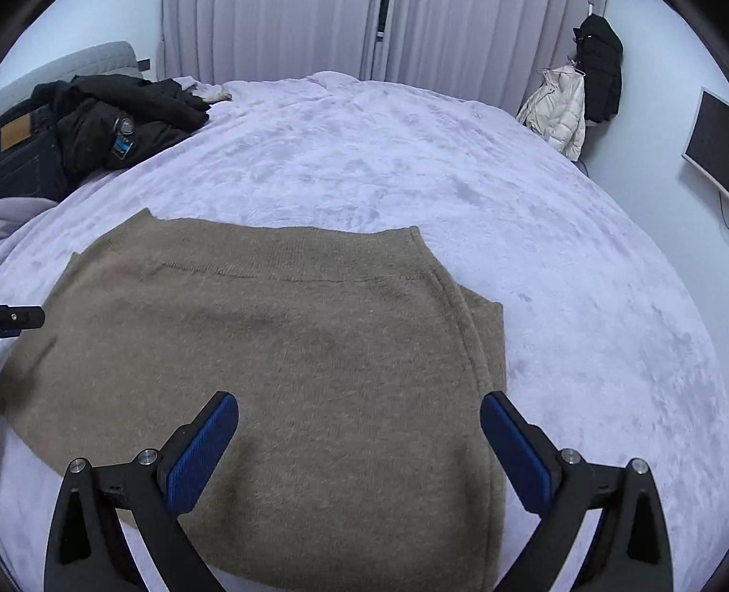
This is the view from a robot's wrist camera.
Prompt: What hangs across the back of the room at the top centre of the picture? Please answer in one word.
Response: Curtains

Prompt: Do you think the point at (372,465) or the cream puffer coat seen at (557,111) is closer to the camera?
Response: point at (372,465)

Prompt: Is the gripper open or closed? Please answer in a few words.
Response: The gripper is open.

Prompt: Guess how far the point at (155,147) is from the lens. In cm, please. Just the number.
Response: 41.3

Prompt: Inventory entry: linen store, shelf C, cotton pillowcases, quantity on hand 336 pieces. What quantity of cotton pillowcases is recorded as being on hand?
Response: The recorded quantity on hand is 336 pieces.

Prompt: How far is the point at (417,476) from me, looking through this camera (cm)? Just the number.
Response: 13.4

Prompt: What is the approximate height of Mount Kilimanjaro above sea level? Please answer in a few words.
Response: Approximately 5,895 metres.

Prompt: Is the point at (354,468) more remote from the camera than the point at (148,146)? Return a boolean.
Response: False

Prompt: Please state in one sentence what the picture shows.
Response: The picture shows a brownish-grey fabric item lying on a pale, fuzzy bed cover before the fingers of a gripper, with dark clothing to the left and coats hanging in the background.

